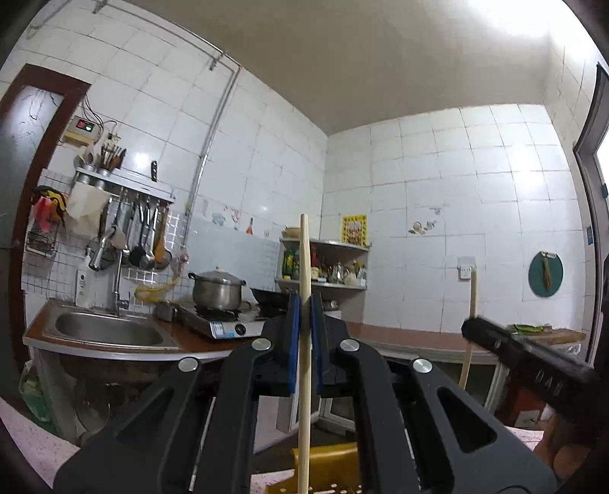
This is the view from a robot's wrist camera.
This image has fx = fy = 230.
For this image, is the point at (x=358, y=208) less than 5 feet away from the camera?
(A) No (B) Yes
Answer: A
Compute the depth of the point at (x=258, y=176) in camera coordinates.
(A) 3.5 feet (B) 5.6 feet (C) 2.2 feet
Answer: B
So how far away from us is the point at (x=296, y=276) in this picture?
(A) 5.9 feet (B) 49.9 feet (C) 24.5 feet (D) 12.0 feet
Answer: A
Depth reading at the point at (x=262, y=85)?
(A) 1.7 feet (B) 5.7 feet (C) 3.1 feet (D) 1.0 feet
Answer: B
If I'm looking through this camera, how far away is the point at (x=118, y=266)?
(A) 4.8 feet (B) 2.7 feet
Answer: B
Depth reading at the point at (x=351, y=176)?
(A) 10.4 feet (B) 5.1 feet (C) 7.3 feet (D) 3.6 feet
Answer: C
